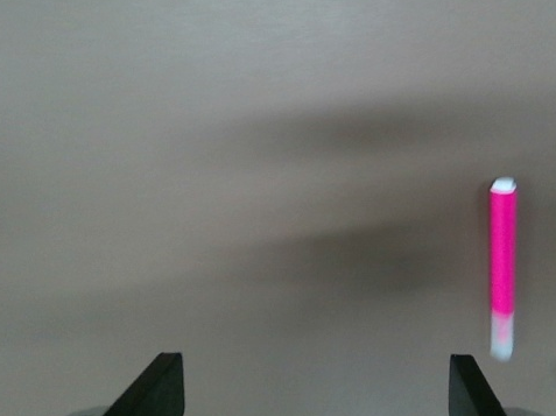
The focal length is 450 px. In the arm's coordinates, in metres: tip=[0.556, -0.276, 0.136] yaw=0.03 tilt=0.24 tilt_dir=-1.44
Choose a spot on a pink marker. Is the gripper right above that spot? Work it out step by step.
Pink marker: pixel (504, 185)
Spot straight below the gripper: (324, 215)
Error right in the picture ~ 0.119 m
Error up in the picture ~ 0.018 m
Picture right, in the arm's axes = (cos(yaw), sin(yaw)) = (cos(0.03), sin(0.03)) = (1.000, 0.030)
Picture up, in the arm's axes = (-sin(yaw), cos(yaw)) = (-0.030, 1.000)
Move = error right * picture right + error up * picture up = 0.119 * (1.000, 0.030) + 0.018 * (-0.030, 1.000) = (0.118, 0.022) m
Goal = tip + move = (0.556, -0.276) + (0.118, 0.022) = (0.674, -0.254) m
Distance to move = sqrt(0.118**2 + 0.022**2) = 0.120 m
Lined up (within 0.02 m)? 0.120 >= 0.02, so no
